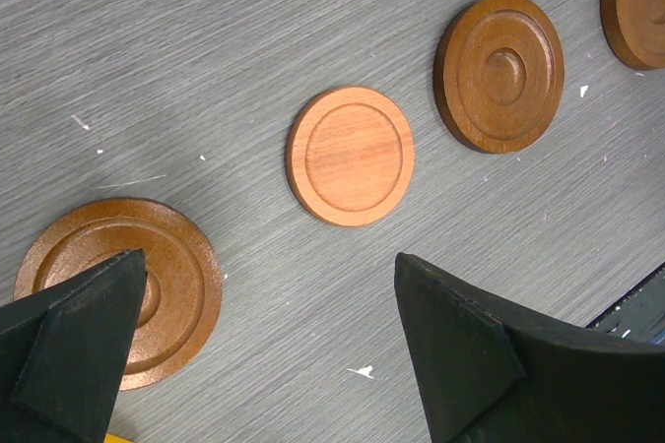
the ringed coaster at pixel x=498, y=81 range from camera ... 11.8 in
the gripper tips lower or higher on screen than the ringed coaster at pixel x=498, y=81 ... lower
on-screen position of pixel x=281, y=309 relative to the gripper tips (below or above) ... below
